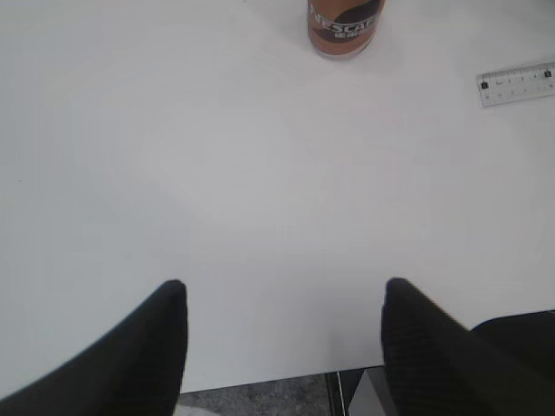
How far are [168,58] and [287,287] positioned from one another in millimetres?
229

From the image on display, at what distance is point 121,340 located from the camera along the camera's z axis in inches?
3.45

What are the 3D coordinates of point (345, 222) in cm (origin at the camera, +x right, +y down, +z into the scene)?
(5.8, 1.3, 38.0)

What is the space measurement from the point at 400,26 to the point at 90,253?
336 mm

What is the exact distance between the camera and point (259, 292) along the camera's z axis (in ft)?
1.25

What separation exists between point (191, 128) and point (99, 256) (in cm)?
13.8

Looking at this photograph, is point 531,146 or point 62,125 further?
point 62,125

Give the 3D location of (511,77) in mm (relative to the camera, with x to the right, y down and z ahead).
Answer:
(197, -110, 375)

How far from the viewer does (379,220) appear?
37.8cm

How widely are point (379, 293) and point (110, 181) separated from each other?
0.831 ft

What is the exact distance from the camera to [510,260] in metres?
0.37

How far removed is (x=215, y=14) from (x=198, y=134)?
110 millimetres

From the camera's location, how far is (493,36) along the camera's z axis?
379 mm

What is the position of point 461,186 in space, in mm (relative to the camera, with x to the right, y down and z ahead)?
(154, -18, 374)

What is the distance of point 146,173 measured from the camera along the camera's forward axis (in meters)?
0.39

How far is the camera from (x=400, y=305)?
10.4cm

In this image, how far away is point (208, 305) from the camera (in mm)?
385

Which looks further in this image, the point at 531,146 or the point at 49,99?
the point at 49,99

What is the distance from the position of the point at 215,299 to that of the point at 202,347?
42mm

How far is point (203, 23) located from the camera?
0.40 metres
